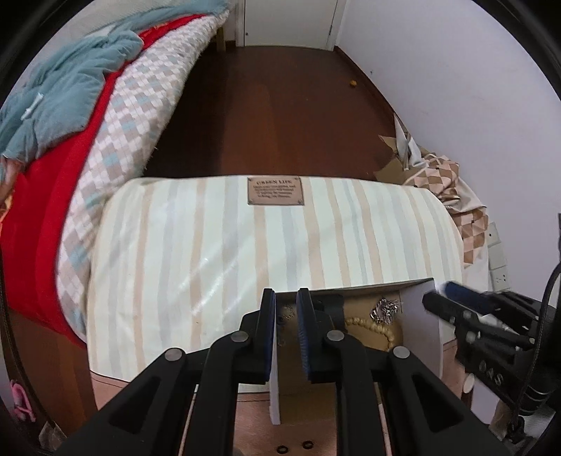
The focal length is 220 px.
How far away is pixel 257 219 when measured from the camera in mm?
267

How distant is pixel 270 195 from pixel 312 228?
0.231ft

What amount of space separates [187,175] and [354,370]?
0.908 m

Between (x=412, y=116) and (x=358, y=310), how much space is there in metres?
1.164

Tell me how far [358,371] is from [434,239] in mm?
318

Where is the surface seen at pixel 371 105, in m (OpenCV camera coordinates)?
(0.590, -0.884, 1.138)

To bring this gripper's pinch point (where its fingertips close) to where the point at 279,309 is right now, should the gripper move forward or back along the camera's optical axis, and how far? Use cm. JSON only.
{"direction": "forward", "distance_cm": 9.9}

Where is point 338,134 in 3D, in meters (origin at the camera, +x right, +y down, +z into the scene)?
(0.285, -0.531, 0.978)

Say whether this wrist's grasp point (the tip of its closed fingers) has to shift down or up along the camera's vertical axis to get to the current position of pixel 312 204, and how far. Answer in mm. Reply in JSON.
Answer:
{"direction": "up", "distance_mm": 80}

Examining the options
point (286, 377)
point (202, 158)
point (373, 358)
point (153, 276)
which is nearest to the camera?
point (373, 358)

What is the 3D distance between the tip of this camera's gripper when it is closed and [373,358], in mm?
74

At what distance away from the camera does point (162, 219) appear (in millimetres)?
253

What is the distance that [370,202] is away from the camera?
29.4cm

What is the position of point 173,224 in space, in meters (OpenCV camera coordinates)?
(-0.141, -0.018, 0.253)

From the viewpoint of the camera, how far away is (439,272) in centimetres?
26.7

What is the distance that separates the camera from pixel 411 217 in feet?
0.957

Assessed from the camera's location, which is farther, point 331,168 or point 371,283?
point 331,168

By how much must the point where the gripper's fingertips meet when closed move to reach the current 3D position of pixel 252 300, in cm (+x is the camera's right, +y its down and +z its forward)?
(-3.3, 3.5, 10.1)

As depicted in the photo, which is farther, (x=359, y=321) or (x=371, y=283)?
(x=371, y=283)

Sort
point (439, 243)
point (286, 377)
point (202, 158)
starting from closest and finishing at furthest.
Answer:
point (286, 377)
point (439, 243)
point (202, 158)

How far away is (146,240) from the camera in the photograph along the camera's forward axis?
24.1cm

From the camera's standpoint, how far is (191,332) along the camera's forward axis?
0.211m

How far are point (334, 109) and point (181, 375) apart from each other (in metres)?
1.315

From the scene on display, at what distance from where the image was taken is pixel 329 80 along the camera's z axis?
3.944 ft

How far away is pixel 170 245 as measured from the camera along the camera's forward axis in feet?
0.798

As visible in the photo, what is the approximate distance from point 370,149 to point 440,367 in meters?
1.046

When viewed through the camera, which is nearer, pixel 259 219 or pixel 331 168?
pixel 259 219
